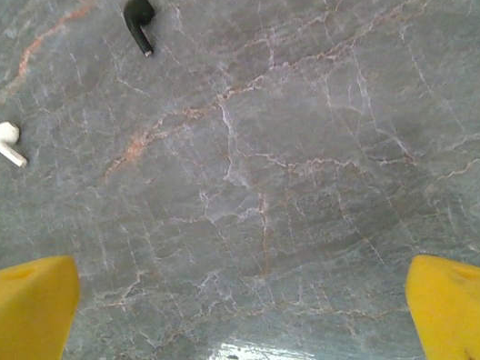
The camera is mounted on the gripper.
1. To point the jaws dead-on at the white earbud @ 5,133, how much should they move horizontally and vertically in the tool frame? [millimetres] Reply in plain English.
Aligning the claw with the white earbud @ 5,133 in the end effector's frame takes 161 millimetres left and 29 millimetres down.
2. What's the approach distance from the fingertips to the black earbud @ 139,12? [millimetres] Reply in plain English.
The approach-axis offset between the TCP and the black earbud @ 139,12 is 144 millimetres.
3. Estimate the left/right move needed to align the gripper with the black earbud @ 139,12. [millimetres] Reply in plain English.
With respect to the gripper tips, the lateral displacement of the black earbud @ 139,12 is 58 millimetres left.
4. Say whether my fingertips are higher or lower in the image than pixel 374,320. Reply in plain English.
The fingertips are higher in the image.
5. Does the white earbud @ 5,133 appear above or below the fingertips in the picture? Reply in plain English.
In the picture, the white earbud @ 5,133 is above the fingertips.
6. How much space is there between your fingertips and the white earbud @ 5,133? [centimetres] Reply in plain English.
The distance separating the white earbud @ 5,133 from the fingertips is 22.1 centimetres.
